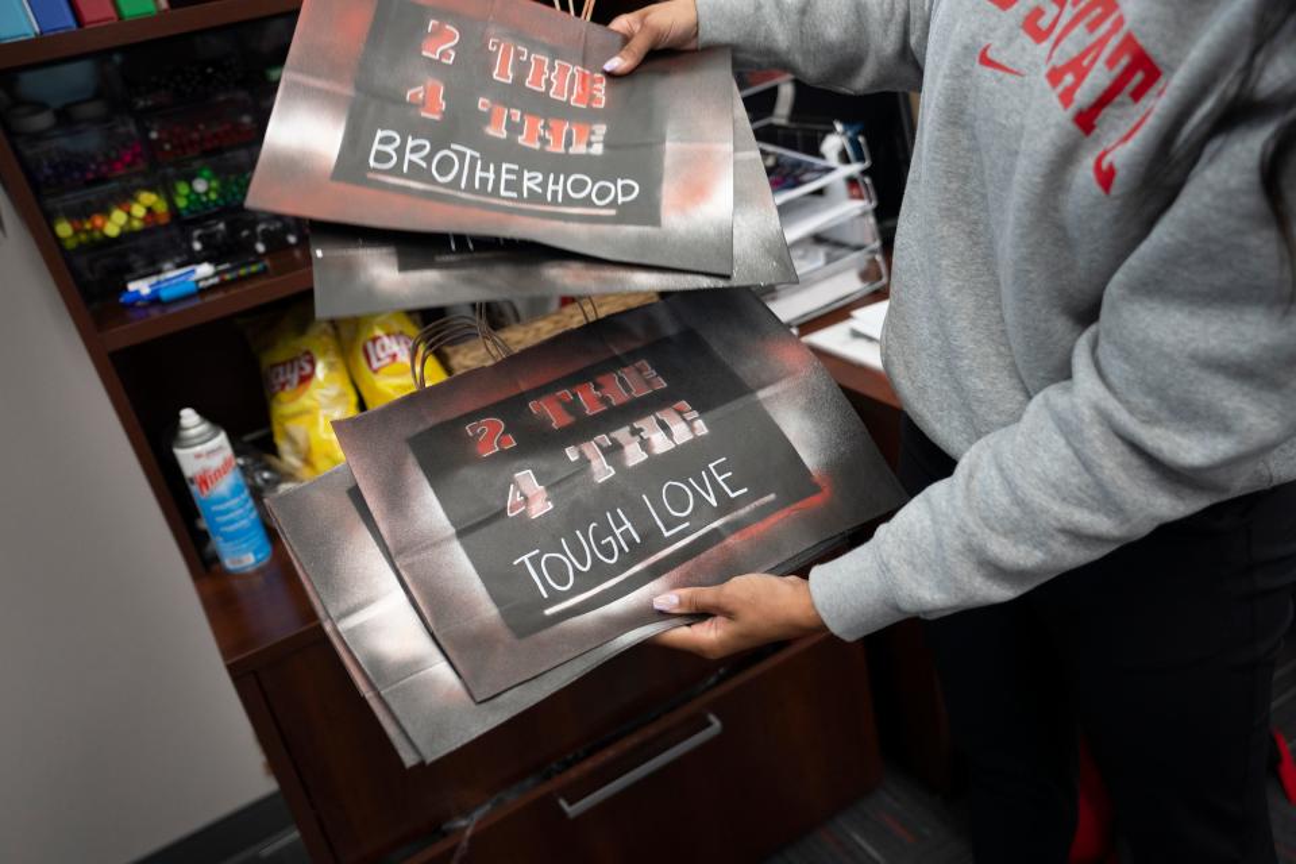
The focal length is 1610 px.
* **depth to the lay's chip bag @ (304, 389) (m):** 1.74
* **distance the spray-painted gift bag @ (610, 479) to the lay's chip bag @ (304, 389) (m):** 0.50
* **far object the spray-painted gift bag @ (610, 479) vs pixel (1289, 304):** spray-painted gift bag @ (610, 479)
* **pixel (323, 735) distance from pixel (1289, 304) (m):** 1.02
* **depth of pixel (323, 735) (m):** 1.63
